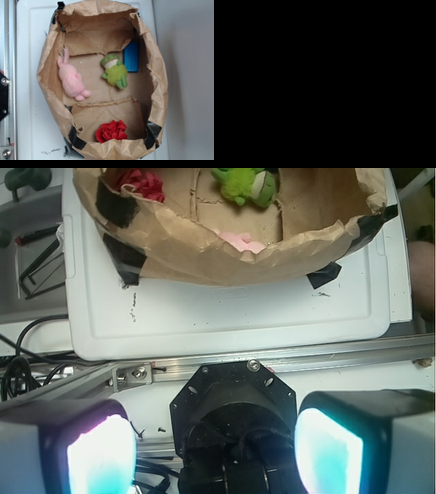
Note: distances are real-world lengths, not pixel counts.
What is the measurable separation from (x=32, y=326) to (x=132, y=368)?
6.20 inches

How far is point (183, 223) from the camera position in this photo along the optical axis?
0.529ft

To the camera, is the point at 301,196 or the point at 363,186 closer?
the point at 363,186

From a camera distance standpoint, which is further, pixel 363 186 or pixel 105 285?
pixel 105 285

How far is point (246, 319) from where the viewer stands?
280mm

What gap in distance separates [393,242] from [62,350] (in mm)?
466

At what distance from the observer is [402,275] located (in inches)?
10.81

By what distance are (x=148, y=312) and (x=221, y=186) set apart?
181mm

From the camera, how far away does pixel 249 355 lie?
27.7cm

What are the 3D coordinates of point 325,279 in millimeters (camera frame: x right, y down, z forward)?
(136, -64, 254)

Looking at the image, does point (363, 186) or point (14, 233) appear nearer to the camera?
point (363, 186)

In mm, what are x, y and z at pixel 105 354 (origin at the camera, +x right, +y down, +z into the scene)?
(-129, 26, 283)

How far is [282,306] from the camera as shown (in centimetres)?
27.9

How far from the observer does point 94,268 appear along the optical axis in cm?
28.8

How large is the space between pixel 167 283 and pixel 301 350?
187 millimetres

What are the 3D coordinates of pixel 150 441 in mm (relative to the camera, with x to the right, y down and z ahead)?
(-72, 136, 279)

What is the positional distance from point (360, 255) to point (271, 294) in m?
0.129

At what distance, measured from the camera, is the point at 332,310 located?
0.276 metres

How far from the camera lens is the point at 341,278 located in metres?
0.278

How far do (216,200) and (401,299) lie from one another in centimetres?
27.4

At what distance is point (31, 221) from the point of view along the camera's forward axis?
303 millimetres
